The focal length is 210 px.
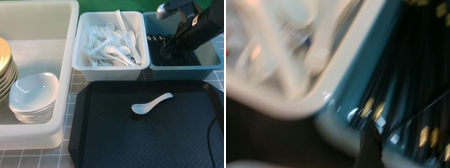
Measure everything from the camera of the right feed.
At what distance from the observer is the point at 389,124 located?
0.842 ft

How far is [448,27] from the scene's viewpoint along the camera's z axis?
11.66 inches

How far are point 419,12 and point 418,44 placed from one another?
0.158ft

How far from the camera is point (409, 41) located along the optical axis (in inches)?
11.24

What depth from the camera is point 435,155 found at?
0.252 meters

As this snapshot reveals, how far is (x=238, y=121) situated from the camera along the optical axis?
25.0cm

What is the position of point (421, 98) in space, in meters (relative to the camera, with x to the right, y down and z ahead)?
(0.106, 0.018, 0.268)

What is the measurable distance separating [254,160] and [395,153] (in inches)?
6.40

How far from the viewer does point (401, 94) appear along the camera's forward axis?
267 mm

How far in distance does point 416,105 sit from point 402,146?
5.4 centimetres

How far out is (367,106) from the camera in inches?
10.26

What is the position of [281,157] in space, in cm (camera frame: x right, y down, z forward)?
(-6.5, 8.5, 24.2)

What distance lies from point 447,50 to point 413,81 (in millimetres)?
67

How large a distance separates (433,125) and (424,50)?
9.8 cm

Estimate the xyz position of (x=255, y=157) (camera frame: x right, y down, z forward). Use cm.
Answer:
(-9.3, 8.4, 24.0)

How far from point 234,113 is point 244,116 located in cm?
1.2

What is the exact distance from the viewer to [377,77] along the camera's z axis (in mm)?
270

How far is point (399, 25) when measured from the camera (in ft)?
0.950
